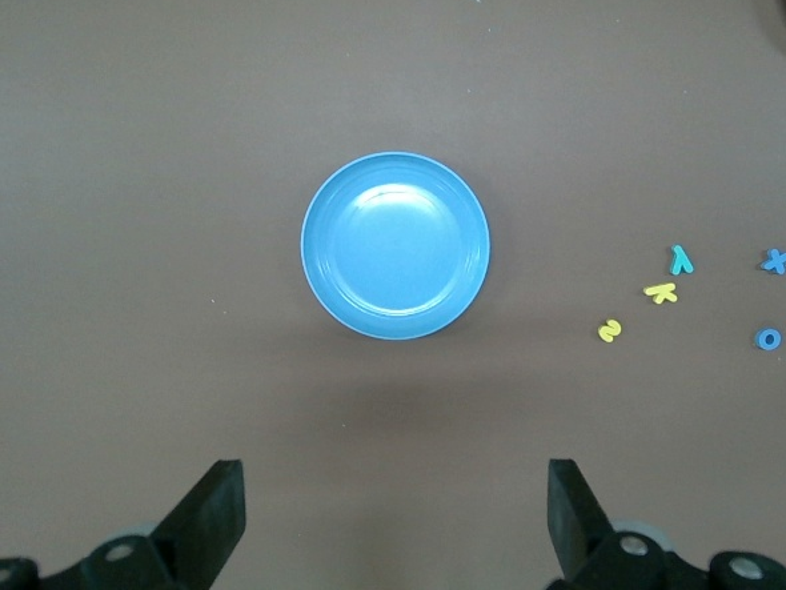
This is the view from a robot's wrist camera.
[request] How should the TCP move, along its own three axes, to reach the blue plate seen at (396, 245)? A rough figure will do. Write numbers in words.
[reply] left by three centimetres, then up by six centimetres, then forward by forty centimetres
